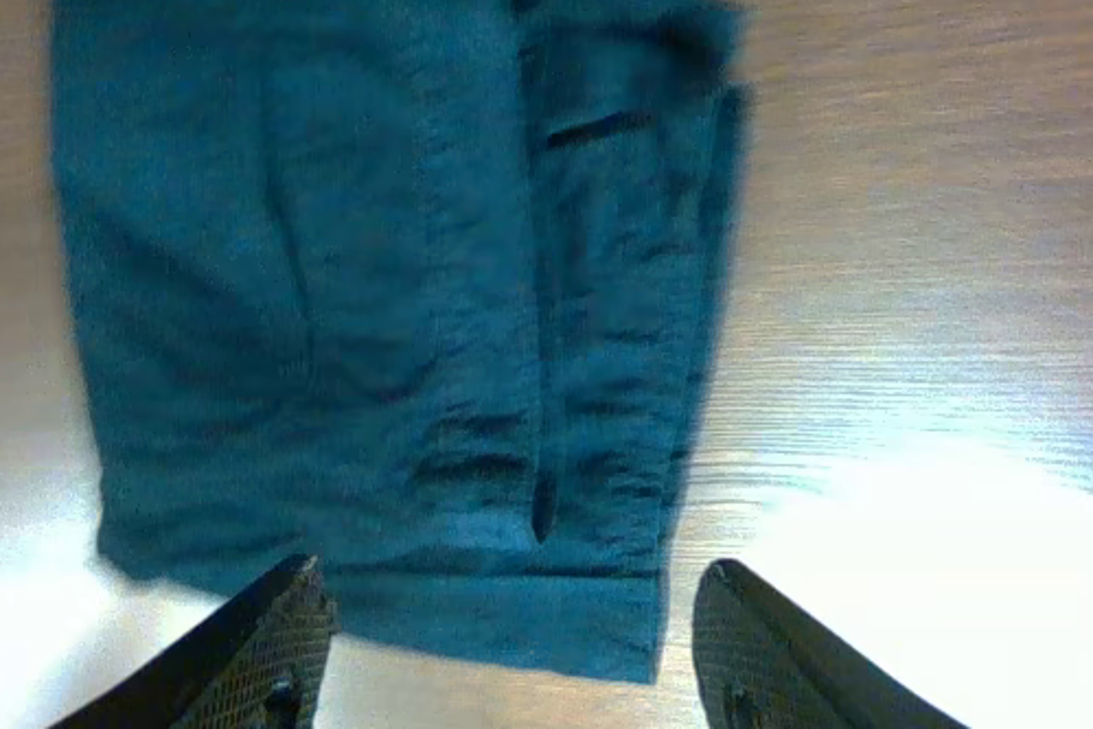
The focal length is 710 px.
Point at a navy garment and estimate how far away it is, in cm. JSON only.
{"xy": [397, 141], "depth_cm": 30.0}
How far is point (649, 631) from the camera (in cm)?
33.1
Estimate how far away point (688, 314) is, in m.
0.292
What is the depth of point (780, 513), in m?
0.310
